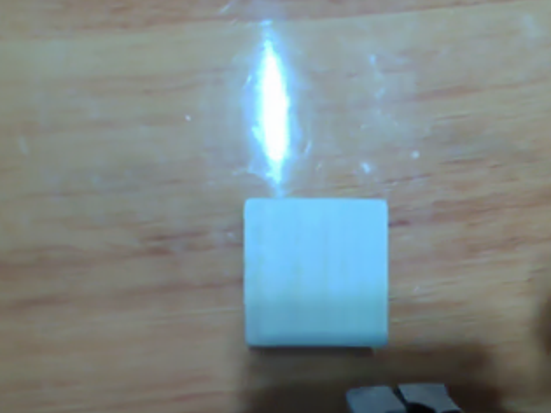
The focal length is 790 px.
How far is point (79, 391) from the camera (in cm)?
31.5
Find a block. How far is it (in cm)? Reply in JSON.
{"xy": [315, 240], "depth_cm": 26.5}
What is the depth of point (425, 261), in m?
0.31
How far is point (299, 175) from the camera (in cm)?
31.3
